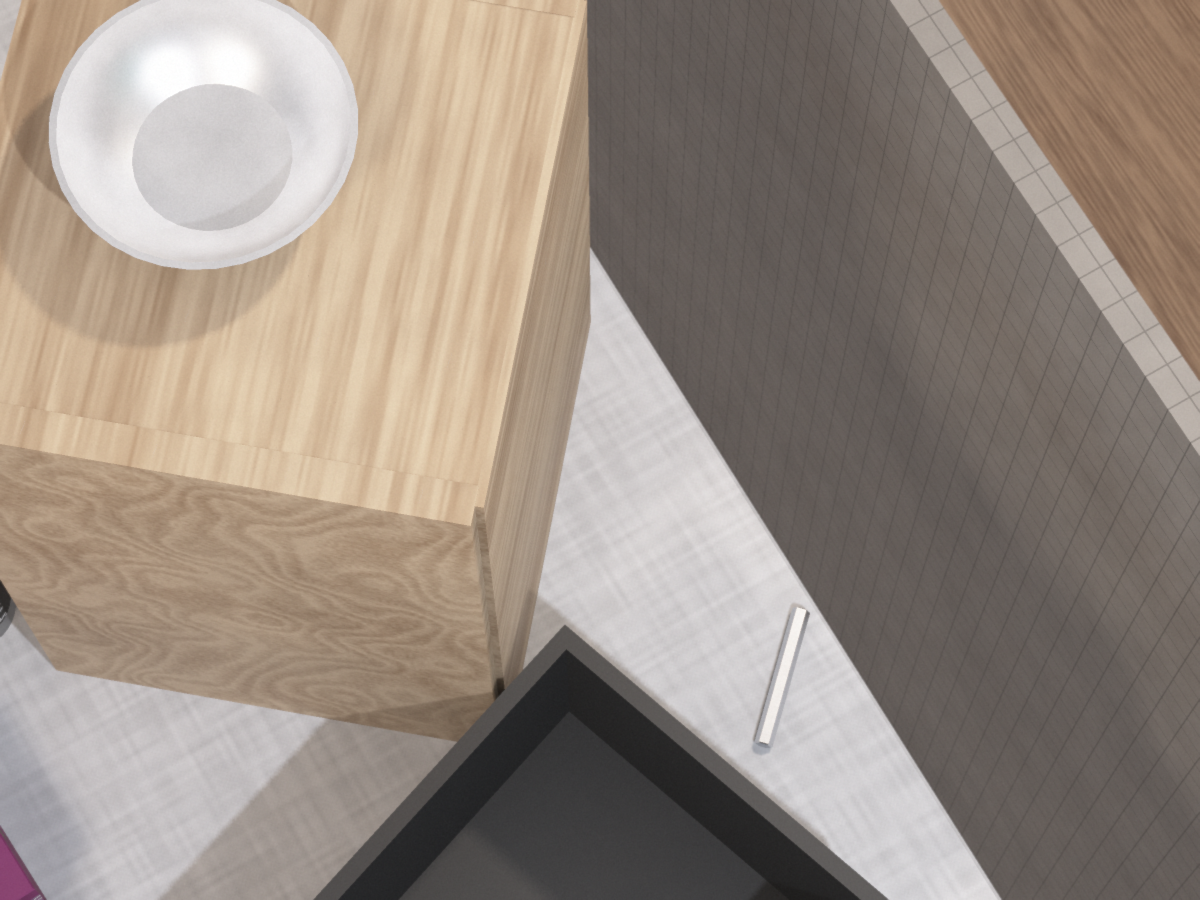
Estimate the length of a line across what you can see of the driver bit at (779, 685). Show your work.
Physical size ≈ 7.2 cm
Endpoints: (763, 746), (802, 608)
Size in the image = √((802 − 763)² + (746 − 608)²) = 143 px
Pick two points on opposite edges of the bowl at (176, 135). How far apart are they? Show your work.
Physical size ≈ 12.0 cm
Endpoints: (49, 135), (357, 135)
Size in the image = 357 − 49 = 308 px
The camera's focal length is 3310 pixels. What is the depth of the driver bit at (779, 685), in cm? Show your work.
Distance from the camera = focal length × physical size ÷ size in the image = 3310 × 7.2 ÷ 143 = 166.7 cm
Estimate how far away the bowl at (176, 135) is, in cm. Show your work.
Distance from the camera = focal length × physical size ÷ size in the image = 3310 × 12.0 ÷ 308 = 129.0 cm
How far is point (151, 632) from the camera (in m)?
1.531
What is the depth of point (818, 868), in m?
1.495
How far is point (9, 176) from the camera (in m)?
1.325
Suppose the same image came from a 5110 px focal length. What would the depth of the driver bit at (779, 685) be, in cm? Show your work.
Distance from the camera = focal length × physical size ÷ size in the image = 5110 × 7.2 ÷ 143 = 257.3 cm
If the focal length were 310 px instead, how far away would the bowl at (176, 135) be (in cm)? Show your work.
Distance from the camera = focal length × physical size ÷ size in the image = 310 × 12.0 ÷ 308 = 12.1 cm
